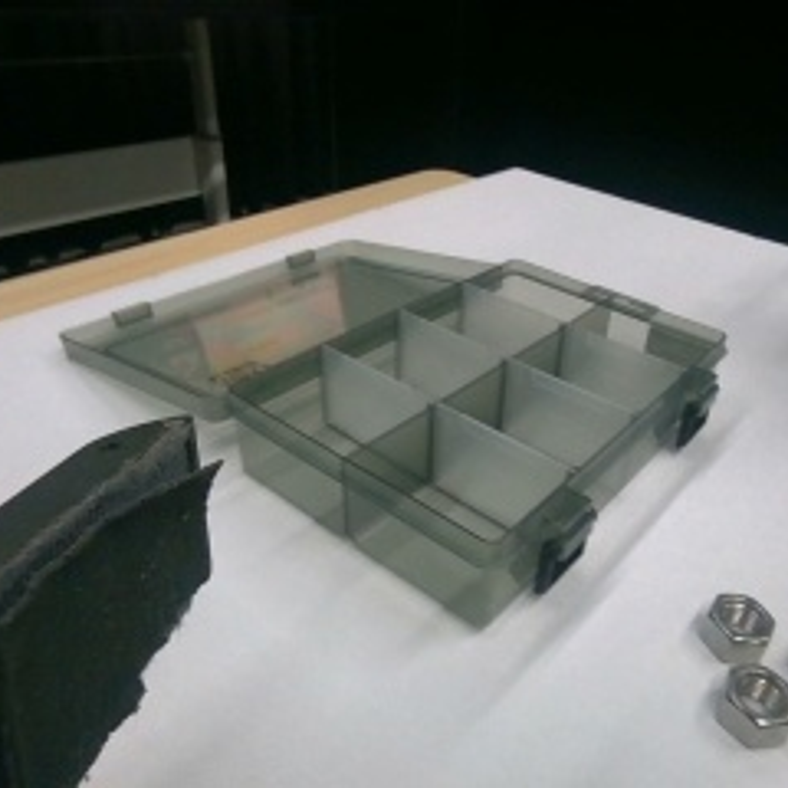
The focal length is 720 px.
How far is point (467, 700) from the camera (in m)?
0.218
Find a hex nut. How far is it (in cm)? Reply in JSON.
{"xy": [737, 622], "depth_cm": 24.8}
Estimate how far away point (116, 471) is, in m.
0.069
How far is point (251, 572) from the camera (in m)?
0.251
